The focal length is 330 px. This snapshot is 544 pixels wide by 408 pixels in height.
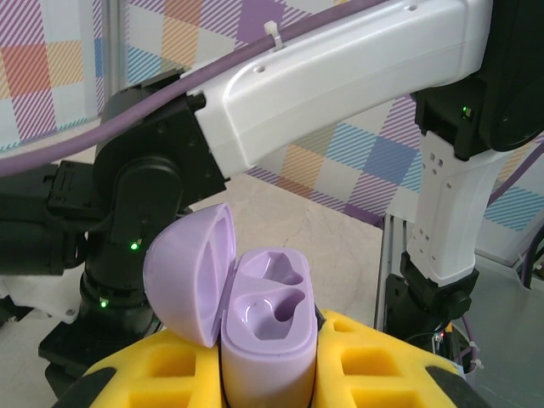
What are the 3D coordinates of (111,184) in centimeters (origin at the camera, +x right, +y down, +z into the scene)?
(-8.4, -1.1, 18.1)

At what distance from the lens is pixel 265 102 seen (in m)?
0.18

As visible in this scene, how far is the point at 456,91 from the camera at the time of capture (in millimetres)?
243

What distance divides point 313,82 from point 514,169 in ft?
2.10

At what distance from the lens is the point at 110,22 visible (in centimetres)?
74.3

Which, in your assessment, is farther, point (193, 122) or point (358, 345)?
point (193, 122)

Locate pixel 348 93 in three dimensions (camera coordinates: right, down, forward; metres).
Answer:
(0.048, -0.067, 0.199)

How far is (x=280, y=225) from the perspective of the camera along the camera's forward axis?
2.083 feet

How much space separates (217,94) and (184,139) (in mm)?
29

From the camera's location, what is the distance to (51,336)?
243 mm

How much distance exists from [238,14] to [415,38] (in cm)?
59.0

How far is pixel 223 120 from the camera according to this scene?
17.9 cm

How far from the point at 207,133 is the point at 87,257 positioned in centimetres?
12.6

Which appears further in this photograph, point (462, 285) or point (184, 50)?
point (184, 50)

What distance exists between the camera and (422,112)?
289 millimetres

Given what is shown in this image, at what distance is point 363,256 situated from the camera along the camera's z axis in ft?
2.04

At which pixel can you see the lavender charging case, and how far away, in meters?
[268,348], 0.062 meters

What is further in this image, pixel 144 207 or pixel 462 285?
pixel 462 285
